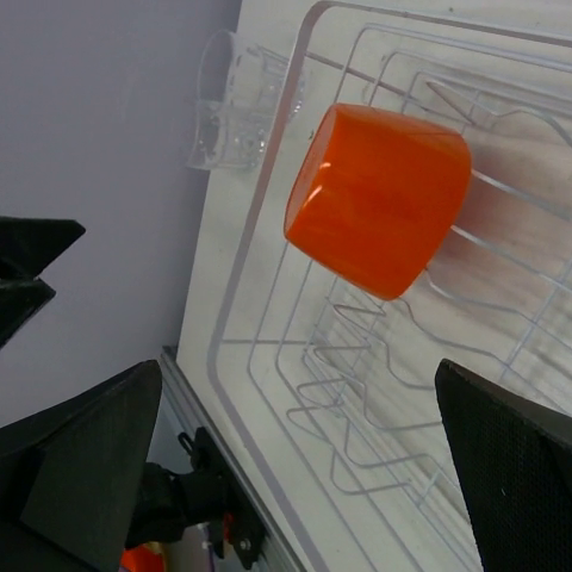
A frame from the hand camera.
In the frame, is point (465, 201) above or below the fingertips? Above
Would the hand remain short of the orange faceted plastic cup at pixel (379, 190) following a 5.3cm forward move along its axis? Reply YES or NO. YES
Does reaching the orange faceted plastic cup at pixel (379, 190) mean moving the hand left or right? Right
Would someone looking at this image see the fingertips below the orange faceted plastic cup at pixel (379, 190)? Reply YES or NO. YES
